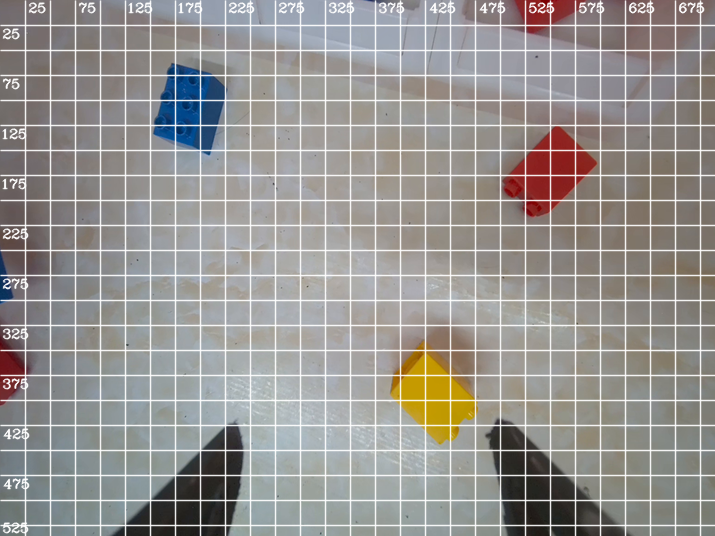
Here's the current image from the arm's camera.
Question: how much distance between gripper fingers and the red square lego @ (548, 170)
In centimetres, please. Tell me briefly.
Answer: Around 17.4 cm to the red square lego @ (548, 170).

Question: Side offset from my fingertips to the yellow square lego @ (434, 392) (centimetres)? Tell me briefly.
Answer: 4.0 cm right to line up with the yellow square lego @ (434, 392).

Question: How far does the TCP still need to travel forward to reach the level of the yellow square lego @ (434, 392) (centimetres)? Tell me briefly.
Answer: Approximately 6.4 cm.

